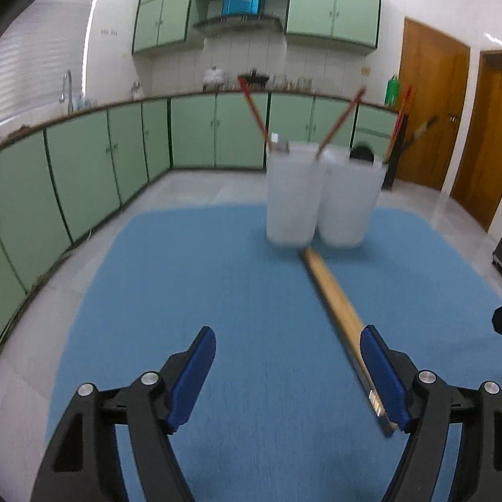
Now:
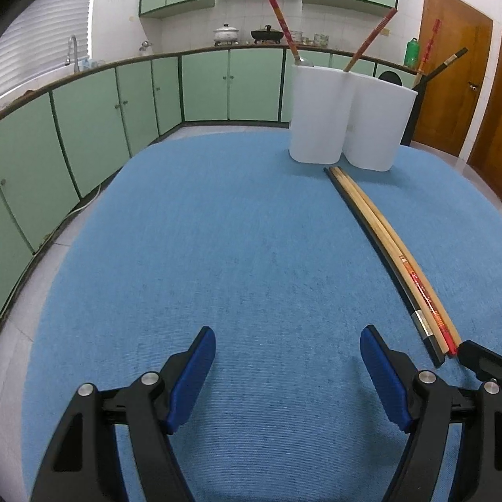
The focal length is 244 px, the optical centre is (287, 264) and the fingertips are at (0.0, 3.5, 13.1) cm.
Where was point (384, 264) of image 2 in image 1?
[345, 352]
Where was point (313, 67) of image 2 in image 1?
[287, 153]
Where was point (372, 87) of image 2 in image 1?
[341, 172]
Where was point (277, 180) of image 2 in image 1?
[253, 265]
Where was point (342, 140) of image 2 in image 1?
[315, 221]
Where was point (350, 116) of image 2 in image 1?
[321, 200]
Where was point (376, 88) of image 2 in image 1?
[346, 173]
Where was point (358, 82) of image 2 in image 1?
[328, 170]
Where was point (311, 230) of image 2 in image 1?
[282, 322]
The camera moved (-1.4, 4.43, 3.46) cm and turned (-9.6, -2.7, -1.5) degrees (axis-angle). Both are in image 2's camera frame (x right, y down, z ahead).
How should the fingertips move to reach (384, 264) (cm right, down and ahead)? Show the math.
In image 1: (345, 352)
Lens distortion: too large to triangulate
Depth by eye ~ 17.7 cm
Right of the camera ~ 7.5 cm
Down from the camera ~ 0.0 cm
Offset = (right, down, depth) - fingertips = (7.5, 0.0, 17.7) - (0.0, 3.5, 13.1) = (7.5, -3.5, 4.6) cm
Between the fingers? no
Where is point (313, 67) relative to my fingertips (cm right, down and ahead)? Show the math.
In image 1: (287, 153)
Lens distortion: too large to triangulate
Depth by eye ~ 18.6 cm
Right of the camera ~ 2.7 cm
Down from the camera ~ -20.0 cm
Offset = (right, down, depth) - fingertips = (2.7, -20.0, 18.6) - (0.0, 3.5, 13.1) = (2.7, -23.5, 5.5) cm
Between the fingers? no
